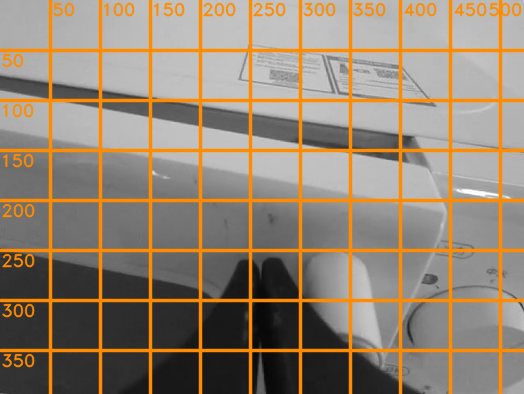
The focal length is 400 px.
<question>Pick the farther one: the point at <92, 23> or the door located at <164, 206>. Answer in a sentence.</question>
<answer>I think the point at <92, 23>.</answer>
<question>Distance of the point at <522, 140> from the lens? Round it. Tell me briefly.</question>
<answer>Roughly 16 centimeters from the viewpoint.</answer>
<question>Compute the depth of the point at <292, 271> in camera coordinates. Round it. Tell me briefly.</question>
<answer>Looks like 12 centimeters.</answer>
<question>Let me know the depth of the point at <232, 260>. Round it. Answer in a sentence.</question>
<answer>It's about 12 centimeters away.</answer>
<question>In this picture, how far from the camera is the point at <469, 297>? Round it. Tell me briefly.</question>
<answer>Roughly 15 centimeters from the viewpoint.</answer>
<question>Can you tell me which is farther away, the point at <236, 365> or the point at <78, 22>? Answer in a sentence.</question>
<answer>The point at <78, 22> is the more distant one.</answer>
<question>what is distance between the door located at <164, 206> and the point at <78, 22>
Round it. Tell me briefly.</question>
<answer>About 17 centimeters apart.</answer>
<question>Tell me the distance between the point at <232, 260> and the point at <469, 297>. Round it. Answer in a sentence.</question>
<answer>I get 9 centimeters.</answer>
